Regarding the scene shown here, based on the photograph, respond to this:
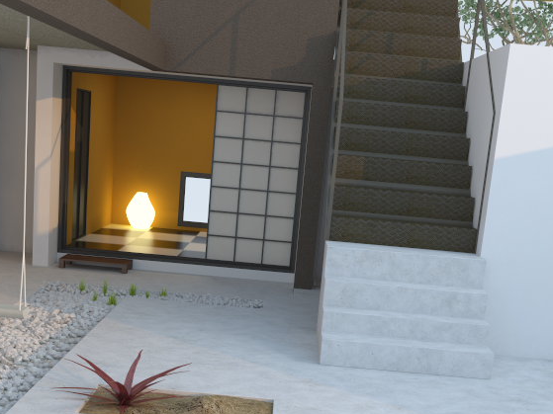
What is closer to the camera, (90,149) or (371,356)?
(371,356)

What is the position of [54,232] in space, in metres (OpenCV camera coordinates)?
(-2.34, 0.27, 9.25)

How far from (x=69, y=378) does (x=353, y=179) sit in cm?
307

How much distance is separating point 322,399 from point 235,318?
2.13 metres

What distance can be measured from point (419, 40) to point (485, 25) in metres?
1.00

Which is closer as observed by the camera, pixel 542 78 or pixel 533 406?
pixel 533 406

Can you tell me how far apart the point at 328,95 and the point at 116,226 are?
447 centimetres

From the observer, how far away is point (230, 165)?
30.8ft

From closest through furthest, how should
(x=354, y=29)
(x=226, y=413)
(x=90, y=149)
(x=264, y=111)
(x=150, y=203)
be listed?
(x=226, y=413)
(x=354, y=29)
(x=264, y=111)
(x=90, y=149)
(x=150, y=203)

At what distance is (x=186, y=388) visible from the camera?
500 cm

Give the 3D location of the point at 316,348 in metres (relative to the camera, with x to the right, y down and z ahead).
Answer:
(0.29, 1.02, 6.26)

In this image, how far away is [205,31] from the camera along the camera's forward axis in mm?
8508

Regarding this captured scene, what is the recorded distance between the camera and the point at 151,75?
922 cm

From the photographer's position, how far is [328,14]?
8.48m

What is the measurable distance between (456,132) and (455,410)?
125 inches

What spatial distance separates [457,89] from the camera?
307 inches

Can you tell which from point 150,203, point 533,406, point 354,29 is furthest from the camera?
point 150,203

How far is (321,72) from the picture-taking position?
28.0 feet

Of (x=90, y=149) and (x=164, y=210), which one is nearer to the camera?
(x=90, y=149)

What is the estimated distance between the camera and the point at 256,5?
849cm

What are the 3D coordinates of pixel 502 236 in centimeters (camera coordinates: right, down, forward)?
(166, 22, 647)

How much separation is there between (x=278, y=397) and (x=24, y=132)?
230 inches

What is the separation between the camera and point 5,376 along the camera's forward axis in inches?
206
